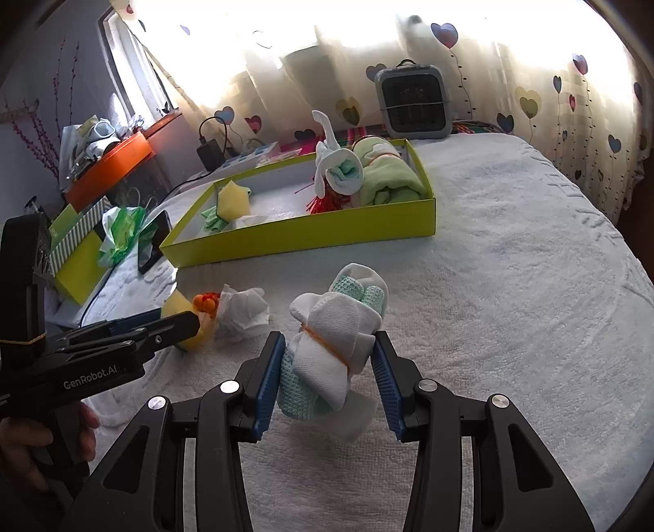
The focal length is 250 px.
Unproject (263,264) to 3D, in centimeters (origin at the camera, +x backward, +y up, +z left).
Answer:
(-21.8, 0.9, 5.4)

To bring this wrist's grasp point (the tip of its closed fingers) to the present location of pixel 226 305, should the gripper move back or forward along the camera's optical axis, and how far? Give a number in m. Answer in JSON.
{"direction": "forward", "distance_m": 0.036}

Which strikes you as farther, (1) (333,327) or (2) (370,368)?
(2) (370,368)

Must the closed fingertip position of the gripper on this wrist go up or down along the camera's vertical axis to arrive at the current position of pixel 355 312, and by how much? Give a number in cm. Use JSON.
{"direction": "up", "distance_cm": 2.0}

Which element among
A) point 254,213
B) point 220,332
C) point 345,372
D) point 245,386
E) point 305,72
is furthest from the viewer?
point 305,72

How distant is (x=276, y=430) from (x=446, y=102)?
449mm

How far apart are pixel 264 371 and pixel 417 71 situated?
0.424 m

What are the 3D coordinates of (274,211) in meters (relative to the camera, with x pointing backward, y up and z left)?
(-0.273, 0.070, 0.057)

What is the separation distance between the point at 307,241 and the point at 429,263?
9.8 cm

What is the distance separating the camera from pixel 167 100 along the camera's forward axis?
17.81 inches

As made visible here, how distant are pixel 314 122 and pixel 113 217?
48.5 centimetres

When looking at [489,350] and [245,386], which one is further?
[489,350]

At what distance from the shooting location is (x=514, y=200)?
18.7cm

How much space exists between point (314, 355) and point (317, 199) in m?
0.174

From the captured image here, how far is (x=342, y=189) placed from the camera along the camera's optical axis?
20.0 centimetres

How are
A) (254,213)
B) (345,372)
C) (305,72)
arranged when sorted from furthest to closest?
(305,72)
(254,213)
(345,372)

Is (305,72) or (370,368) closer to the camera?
(370,368)

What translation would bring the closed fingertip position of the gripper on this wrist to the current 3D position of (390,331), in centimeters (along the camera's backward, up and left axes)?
(-1.4, 0.3, -3.8)

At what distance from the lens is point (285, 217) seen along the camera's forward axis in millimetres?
257

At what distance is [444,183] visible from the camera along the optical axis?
9.00 inches

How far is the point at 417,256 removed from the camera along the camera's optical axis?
17.5cm

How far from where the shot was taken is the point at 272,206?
284 millimetres

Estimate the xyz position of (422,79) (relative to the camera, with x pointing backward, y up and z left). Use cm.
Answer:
(-27.6, 29.7, -15.0)

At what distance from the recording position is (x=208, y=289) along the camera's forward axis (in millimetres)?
221

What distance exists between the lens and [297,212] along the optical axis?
25.6 cm

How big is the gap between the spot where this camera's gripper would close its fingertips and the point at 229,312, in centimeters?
7.3

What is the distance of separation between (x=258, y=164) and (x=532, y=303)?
17.02 inches
